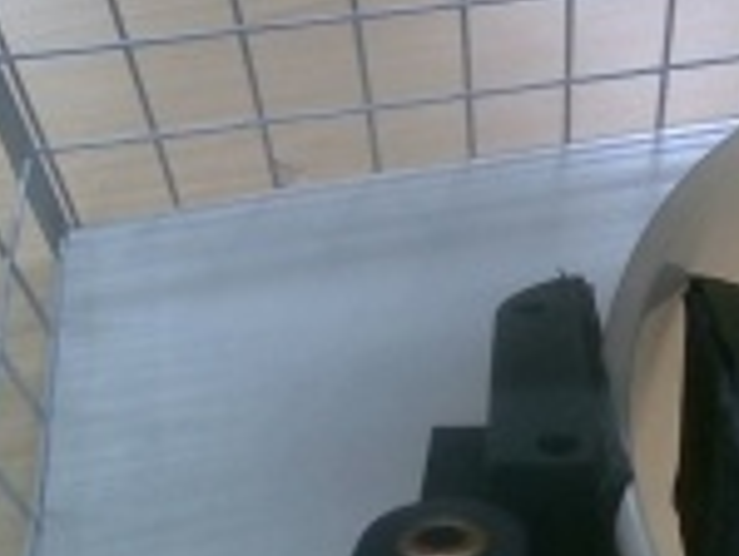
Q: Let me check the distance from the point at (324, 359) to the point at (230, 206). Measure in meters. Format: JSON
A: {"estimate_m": 0.057}
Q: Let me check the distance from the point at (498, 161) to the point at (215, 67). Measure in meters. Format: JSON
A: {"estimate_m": 0.111}
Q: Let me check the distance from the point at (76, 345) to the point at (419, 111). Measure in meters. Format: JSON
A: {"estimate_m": 0.117}
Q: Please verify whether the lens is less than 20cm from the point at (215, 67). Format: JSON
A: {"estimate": false}
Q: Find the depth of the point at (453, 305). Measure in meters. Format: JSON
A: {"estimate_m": 0.245}
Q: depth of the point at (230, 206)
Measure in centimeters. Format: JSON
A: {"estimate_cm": 27.6}
